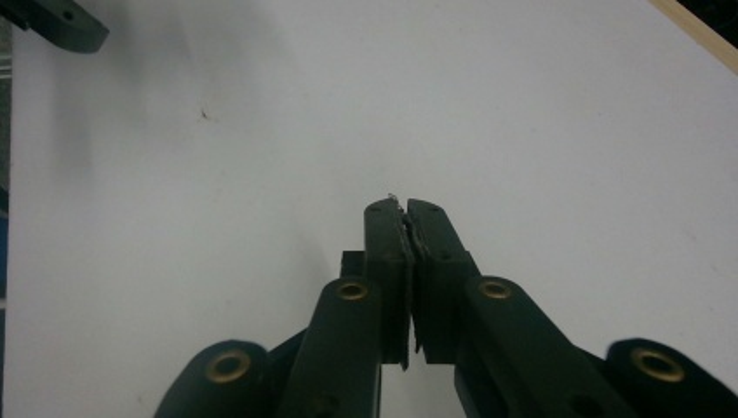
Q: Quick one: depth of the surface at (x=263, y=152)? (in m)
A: Roughly 0.186 m.
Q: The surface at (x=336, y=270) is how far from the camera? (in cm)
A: 16.1 cm, roughly.
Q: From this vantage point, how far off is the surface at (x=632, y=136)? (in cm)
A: Maybe 24.4 cm.
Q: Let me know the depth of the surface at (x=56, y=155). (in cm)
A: 16.7 cm.
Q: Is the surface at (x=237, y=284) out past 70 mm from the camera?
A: Yep.
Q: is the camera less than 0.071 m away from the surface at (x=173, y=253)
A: Nope.
